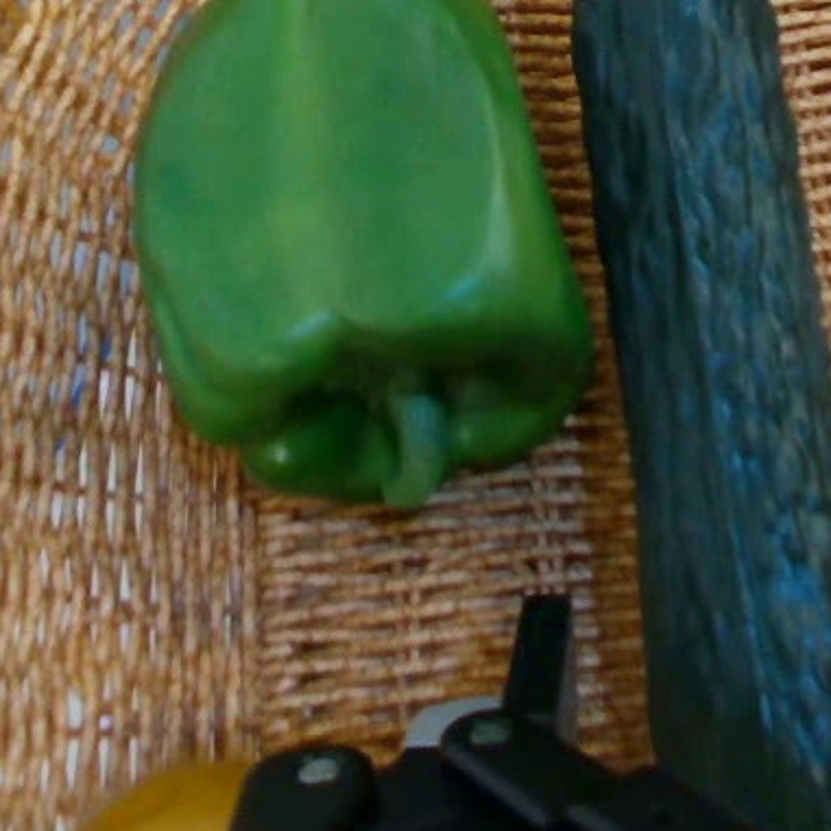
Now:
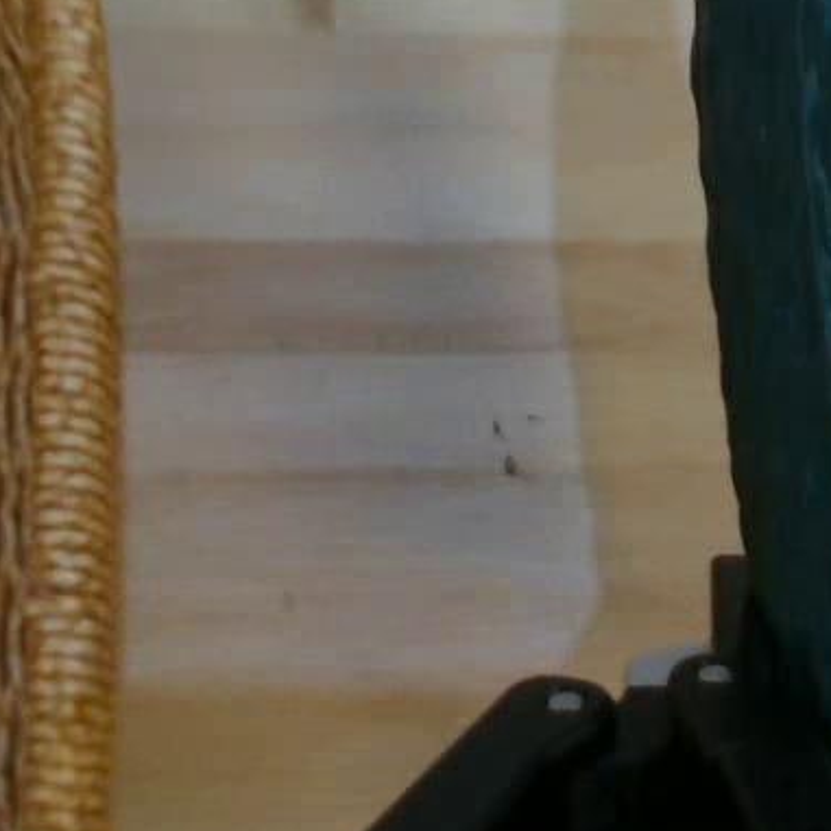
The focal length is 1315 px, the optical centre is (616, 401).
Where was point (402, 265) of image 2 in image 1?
out of view
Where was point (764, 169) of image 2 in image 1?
moved
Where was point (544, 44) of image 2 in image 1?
out of view
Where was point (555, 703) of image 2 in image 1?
on the gripper
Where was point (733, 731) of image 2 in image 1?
on the gripper
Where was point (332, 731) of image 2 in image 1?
out of view
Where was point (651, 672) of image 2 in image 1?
moved
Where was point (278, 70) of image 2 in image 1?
out of view
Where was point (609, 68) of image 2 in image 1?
out of view
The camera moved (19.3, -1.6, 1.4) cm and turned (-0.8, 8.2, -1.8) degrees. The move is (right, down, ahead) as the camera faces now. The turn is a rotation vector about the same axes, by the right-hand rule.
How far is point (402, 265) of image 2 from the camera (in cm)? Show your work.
Match in image 1: out of view, so can't triangulate
Estimated depth: about 27.2 cm
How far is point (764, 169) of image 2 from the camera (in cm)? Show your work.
Match in image 1: it moved, so can't triangulate
Estimated depth: about 14.9 cm
